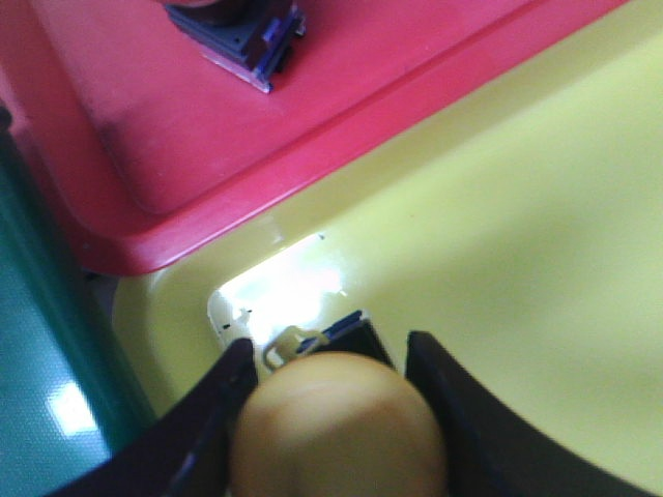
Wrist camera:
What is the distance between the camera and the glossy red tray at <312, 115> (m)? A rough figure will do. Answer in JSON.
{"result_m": 0.20}
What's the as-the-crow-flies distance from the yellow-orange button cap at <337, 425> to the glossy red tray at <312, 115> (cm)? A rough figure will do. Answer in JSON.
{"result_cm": 14}
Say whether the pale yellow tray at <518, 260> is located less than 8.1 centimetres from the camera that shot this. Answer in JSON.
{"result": false}
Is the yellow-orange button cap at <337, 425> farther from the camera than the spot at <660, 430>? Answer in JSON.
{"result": false}
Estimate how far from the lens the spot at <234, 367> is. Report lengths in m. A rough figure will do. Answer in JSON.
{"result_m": 0.10}
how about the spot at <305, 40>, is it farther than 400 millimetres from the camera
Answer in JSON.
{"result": false}
